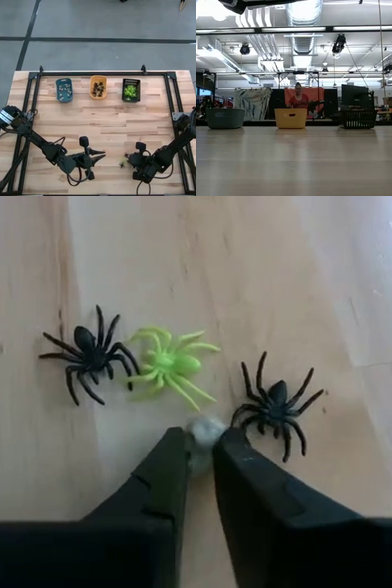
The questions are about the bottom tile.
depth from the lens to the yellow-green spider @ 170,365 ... 12 centimeters
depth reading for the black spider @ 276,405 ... 12 centimeters
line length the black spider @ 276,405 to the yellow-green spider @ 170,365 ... 4 centimeters
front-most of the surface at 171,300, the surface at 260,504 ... the surface at 260,504
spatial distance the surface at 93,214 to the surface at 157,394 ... 7 centimeters
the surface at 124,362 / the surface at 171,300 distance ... 3 centimeters
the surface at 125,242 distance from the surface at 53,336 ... 4 centimeters
